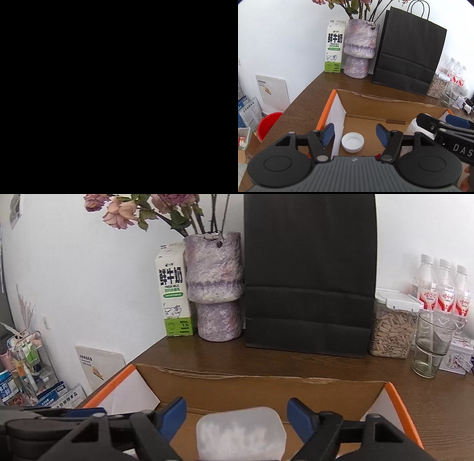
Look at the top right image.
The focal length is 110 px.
Input: I'm wondering whether the white lid located at (352, 142) is less wide than 7 cm.
Output: Yep
